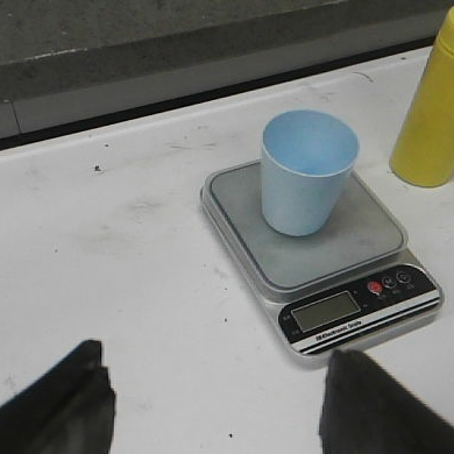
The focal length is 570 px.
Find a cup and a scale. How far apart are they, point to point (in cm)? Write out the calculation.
Cup: pixel (310, 148), depth ≈ 47.1 cm
Scale: pixel (342, 285), depth ≈ 47.2 cm
Offset across the image ≈ 11.7 cm
Depth offset = 47.2 - 47.1 = 0.1 cm
Straight-line distance = √(offset across the image² + depth offset²) = √(11.7² + 0.1²) = 11.7 cm
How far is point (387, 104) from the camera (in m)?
0.675
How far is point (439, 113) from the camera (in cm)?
52.1
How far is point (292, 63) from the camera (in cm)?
67.9
